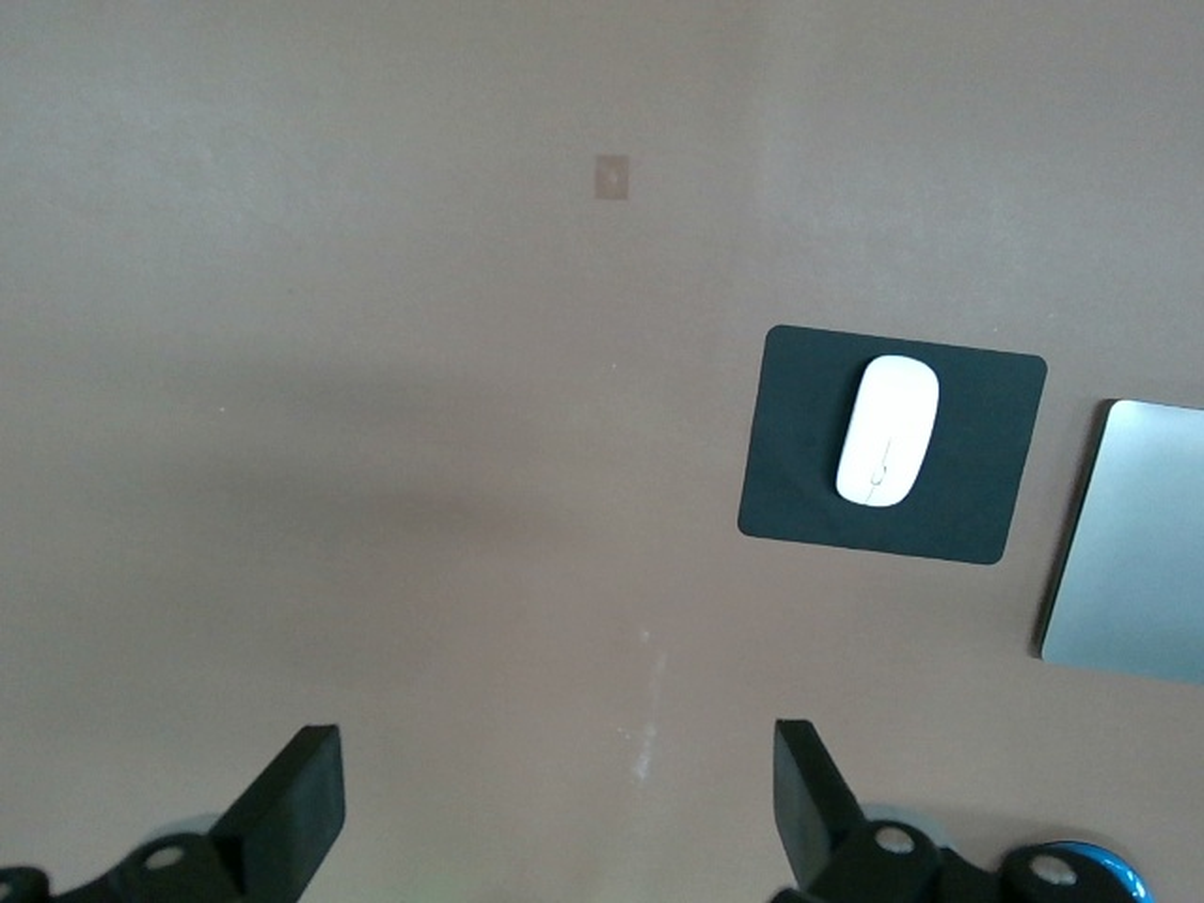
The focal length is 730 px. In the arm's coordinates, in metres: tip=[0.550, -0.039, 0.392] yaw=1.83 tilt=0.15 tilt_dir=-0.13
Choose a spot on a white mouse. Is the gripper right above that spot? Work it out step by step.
White mouse: at (892, 418)
Spot straight below the gripper: (623, 422)
Error right in the image ~ 0.196 m
Error up in the image ~ 0.003 m
Image right, in the arm's axes = (cos(yaw), sin(yaw)) = (cos(1.83), sin(1.83)) = (-0.256, 0.967)
Image up, in the arm's axes = (-sin(yaw), cos(yaw)) = (-0.967, -0.256)
Move = error right * image right + error up * image up = 0.196 * (-0.256, 0.967) + 0.003 * (-0.967, -0.256) = (-0.053, 0.189) m
Goal = tip + move = (0.550, -0.039) + (-0.053, 0.189) = (0.497, 0.150) m
Length of the move = sqrt((-0.053)**2 + 0.189**2) = 0.196 m
Lined up (within 0.02 m)? 0.196 >= 0.02, so no
